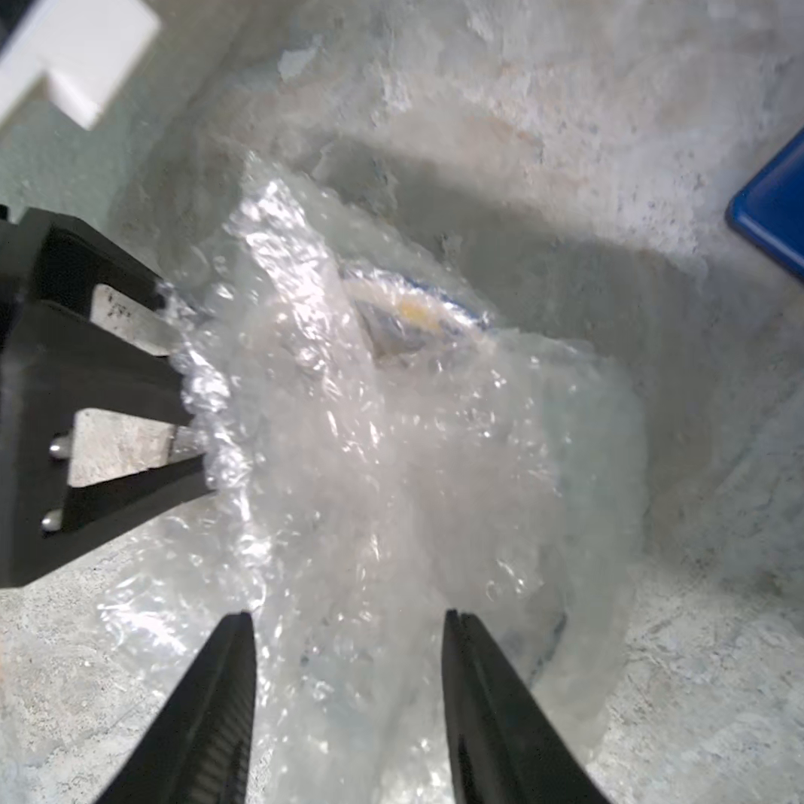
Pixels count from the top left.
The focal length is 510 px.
Before grasping the bubble wrap at (327, 339), what lateral and vertical alignment move is needed in inches?

0.1 inches left; 1.3 inches up

How far to go forward till I'm level with the bubble wrap at (327, 339) in inches?

2.3 inches

